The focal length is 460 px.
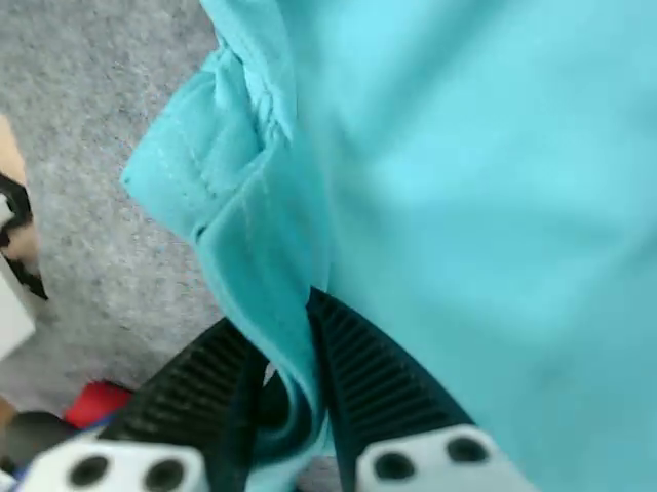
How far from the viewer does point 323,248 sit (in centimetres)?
14.4

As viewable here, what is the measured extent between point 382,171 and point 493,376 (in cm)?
8.1

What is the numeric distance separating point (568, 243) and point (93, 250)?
169 millimetres

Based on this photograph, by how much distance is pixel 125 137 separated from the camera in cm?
15.5

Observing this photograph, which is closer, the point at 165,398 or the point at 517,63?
the point at 165,398

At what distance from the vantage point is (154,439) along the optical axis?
0.261 feet

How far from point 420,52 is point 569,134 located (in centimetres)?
4.4

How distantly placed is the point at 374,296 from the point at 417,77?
0.227 feet

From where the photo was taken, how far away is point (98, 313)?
20.5 centimetres

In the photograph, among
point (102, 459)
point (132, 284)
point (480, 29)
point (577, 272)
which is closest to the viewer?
point (102, 459)

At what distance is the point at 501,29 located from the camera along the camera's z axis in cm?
11.2

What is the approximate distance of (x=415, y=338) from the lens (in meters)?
0.16

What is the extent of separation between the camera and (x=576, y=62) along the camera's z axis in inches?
4.42

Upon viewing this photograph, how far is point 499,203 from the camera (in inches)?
5.19

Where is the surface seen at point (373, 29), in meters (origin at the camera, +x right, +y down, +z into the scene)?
(0.013, -0.053, 0.118)

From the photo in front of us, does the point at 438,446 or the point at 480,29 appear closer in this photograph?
the point at 438,446

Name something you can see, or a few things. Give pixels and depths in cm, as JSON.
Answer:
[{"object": "teal shirt", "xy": [461, 186], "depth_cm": 13.2}]

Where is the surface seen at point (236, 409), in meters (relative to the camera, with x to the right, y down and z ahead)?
(-0.016, 0.032, 0.088)
